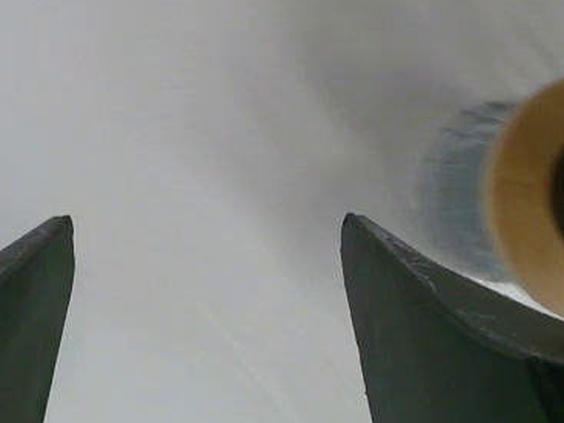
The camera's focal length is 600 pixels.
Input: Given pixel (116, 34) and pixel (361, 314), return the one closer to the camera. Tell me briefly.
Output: Looking at pixel (116, 34) and pixel (361, 314), the camera sits closer to pixel (361, 314).
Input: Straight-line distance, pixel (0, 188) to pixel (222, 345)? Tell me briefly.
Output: Pixel (0, 188) and pixel (222, 345) are 16.1 centimeters apart.
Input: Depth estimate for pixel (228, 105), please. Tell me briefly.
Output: The estimated depth of pixel (228, 105) from the camera is 36.3 centimeters.
